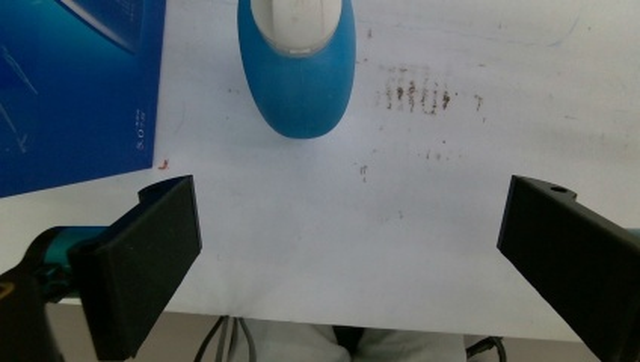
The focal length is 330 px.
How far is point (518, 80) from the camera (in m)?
0.32
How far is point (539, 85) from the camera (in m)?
0.32
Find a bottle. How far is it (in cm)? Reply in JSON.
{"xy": [298, 71], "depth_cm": 13.3}
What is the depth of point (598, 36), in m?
0.32
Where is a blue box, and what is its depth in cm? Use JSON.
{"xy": [71, 91], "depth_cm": 18.7}
